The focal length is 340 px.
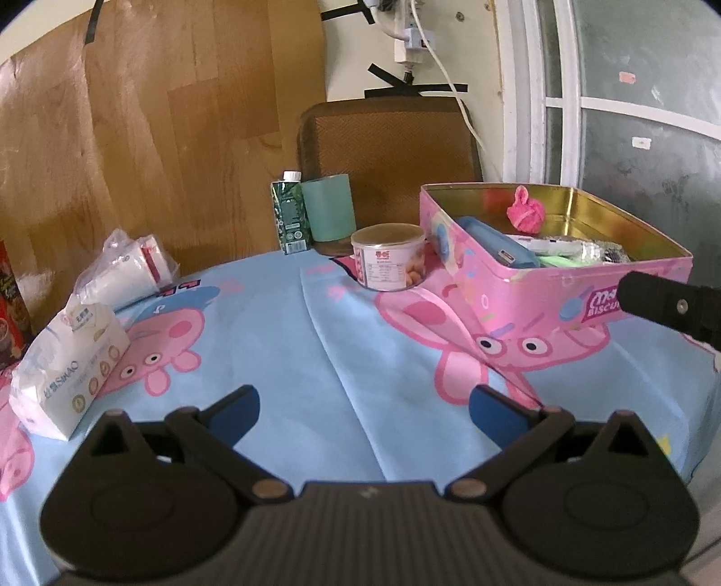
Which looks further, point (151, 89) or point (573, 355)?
point (151, 89)

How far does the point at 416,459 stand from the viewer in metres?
0.189

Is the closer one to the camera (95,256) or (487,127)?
(95,256)

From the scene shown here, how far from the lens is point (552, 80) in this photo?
19.51 inches

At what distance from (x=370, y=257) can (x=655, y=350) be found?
0.312 meters

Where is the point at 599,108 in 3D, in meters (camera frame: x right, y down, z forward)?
(0.404, -0.352, 0.404)

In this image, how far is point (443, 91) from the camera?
1.792 ft

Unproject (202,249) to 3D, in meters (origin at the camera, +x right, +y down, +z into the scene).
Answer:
(-0.288, -0.103, 0.523)

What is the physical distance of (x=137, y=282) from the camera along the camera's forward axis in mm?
390

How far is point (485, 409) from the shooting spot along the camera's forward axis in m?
0.120

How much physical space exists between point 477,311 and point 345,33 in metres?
0.518

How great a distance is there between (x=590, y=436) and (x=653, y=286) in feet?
0.216

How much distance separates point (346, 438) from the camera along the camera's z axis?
20.6 centimetres

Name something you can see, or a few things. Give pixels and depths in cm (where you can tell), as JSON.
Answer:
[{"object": "green cup", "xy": [328, 212], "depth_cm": 50.0}, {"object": "pink fluffy toy", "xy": [524, 216], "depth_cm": 45.2}, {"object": "blue pouch", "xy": [498, 246], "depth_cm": 33.2}, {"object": "white tissue pack", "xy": [68, 361]}, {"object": "open pink biscuit tin", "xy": [532, 298], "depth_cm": 25.2}, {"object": "green carton", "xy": [292, 212], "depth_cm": 49.1}]

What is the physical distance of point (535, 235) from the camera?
0.493m

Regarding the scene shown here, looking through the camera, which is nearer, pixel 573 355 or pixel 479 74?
pixel 573 355

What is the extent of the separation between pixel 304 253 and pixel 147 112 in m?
0.361

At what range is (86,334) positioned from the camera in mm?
244
